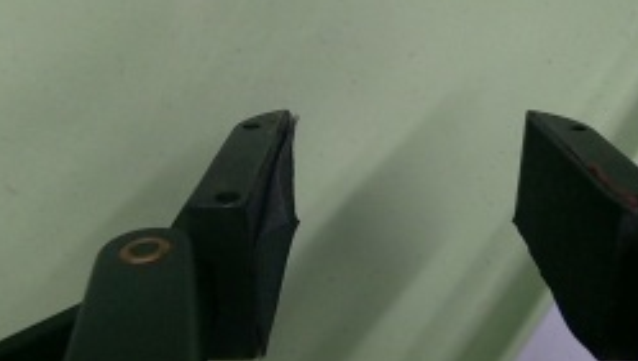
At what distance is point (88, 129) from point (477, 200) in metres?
0.094

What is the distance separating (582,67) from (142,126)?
4.49 inches

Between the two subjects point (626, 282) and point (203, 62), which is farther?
point (203, 62)

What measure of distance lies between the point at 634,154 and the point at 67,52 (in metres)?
0.142

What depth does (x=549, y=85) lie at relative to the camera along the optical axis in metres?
0.142

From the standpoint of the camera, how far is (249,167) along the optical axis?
83 mm

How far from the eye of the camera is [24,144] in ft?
0.424

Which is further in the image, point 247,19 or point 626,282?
point 247,19

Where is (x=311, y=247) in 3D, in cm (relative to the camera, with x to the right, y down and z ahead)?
(-0.2, 1.5, 13.2)

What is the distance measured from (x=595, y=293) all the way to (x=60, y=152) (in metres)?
0.113

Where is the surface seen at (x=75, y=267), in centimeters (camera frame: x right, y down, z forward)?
(-5.3, 1.9, 12.7)

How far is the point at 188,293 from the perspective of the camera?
0.064 metres

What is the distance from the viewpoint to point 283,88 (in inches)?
5.35

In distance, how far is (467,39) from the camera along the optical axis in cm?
14.2

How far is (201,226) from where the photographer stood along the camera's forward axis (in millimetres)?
75

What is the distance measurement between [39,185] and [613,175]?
0.116 meters

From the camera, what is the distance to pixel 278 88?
0.445 feet

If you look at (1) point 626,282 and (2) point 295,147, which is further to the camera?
(2) point 295,147

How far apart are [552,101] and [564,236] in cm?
7.0

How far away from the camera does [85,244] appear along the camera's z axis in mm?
127

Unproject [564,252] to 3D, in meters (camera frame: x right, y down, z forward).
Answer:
(0.037, 0.011, 0.083)
